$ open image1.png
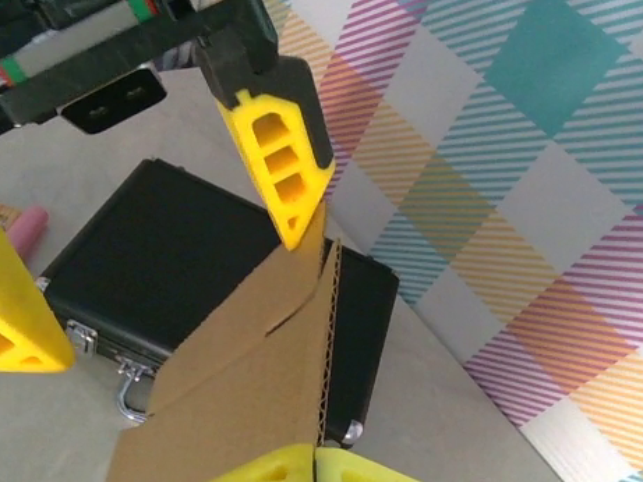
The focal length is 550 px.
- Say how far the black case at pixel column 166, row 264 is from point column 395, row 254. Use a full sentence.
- The segment joining the black case at pixel column 166, row 264 and point column 395, row 254 has a length of 28.2 cm.
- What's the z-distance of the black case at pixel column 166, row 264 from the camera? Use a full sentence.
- In this image, the depth of the black case at pixel column 166, row 264 is roughly 48.8 cm.
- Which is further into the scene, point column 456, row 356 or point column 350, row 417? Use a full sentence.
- In this photo, of point column 456, row 356 and point column 350, row 417, the more distant one is point column 456, row 356.
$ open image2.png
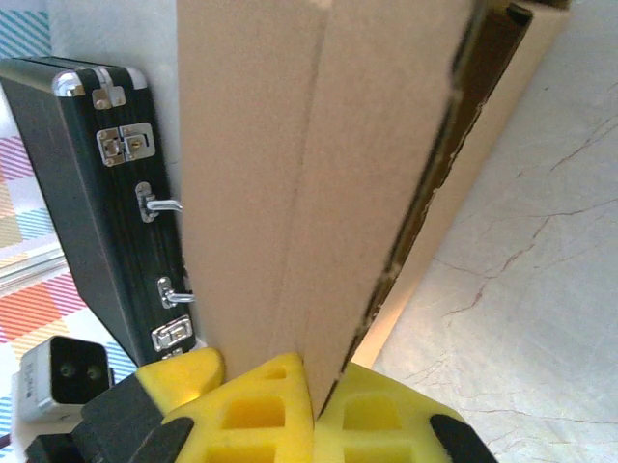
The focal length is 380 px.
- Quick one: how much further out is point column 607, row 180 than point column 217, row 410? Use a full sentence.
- Relative to the camera, point column 607, row 180 is deeper than point column 217, row 410 by 4.9 cm.
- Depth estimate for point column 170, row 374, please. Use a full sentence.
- Along the camera's viewing axis, point column 170, row 374 is 17.8 cm out.
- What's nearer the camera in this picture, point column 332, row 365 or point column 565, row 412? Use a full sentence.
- Depth-wise, of point column 332, row 365 and point column 565, row 412, the nearer is point column 332, row 365.
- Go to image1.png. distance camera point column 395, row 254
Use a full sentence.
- The camera is separated from point column 395, row 254 by 65.5 cm.
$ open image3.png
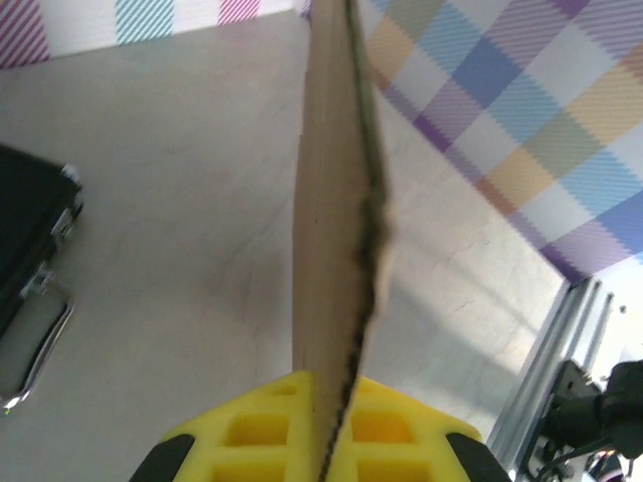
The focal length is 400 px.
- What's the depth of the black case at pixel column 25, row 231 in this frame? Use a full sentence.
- The scene depth at the black case at pixel column 25, row 231 is 32.3 cm.
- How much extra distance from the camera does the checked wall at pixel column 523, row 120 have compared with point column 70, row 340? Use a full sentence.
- From the viewpoint, the checked wall at pixel column 523, row 120 is farther than point column 70, row 340 by approximately 31.9 cm.
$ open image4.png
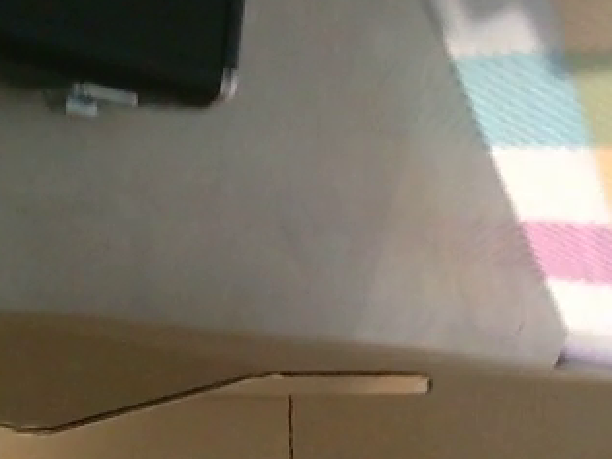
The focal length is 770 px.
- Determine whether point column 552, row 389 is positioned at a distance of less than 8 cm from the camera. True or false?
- False.
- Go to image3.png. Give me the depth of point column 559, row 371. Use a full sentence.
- The range from the camera to point column 559, row 371 is 56.6 cm.
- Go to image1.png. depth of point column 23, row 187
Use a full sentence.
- In camera coordinates, point column 23, row 187 has a depth of 57.0 cm.
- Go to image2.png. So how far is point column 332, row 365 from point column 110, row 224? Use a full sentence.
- Measured in 3D, the distance from point column 332, row 365 to point column 110, row 224 is 28.6 cm.
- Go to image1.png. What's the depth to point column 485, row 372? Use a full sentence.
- Seen from the camera, point column 485, row 372 lies at a depth of 60.0 cm.
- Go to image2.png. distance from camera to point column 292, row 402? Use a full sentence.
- The depth of point column 292, row 402 is 6.8 cm.
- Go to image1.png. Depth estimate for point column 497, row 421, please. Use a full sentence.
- The z-distance from the camera to point column 497, row 421 is 58.2 cm.
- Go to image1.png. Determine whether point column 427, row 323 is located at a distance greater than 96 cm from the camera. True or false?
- False.
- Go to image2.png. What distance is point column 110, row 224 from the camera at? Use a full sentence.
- The distance from the camera to point column 110, row 224 is 30.6 cm.
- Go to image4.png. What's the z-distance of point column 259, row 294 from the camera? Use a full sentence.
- From where the picture was taken, point column 259, row 294 is about 41.9 cm away.
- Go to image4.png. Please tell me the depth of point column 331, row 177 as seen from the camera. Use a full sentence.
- The camera's distance to point column 331, row 177 comes out to 45.6 cm.
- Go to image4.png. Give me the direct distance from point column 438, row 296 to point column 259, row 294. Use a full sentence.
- As the crow flies, point column 438, row 296 to point column 259, row 294 is 19.5 cm.
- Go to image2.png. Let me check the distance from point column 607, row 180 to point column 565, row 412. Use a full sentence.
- The 3D distance between point column 607, row 180 and point column 565, row 412 comes to 9.6 cm.
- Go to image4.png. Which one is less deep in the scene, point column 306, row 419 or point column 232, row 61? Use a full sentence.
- Of the two, point column 306, row 419 and point column 232, row 61, the one nearest the camera is point column 306, row 419.
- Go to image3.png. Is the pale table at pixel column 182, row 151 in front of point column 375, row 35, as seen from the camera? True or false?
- True.
